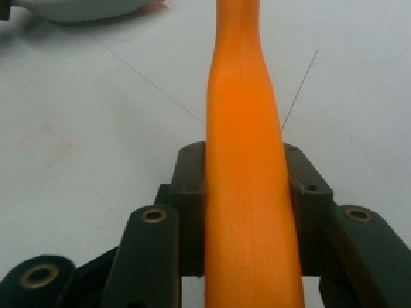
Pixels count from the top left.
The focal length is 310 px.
What distance separates the orange handle at pixel (247, 192) from the camera, in mm? Roughly is fine. Number only. 81
What distance separates the spot at pixel (156, 143) from the camera, in mm? Roughly is fine. Number only. 232
What distance separates the spot at pixel (318, 208) from the camera, in mm? Roughly is fine. Number only. 75
What distance separates the spot at pixel (8, 257) from the camera, in mm? Roughly is fine. Number only. 193
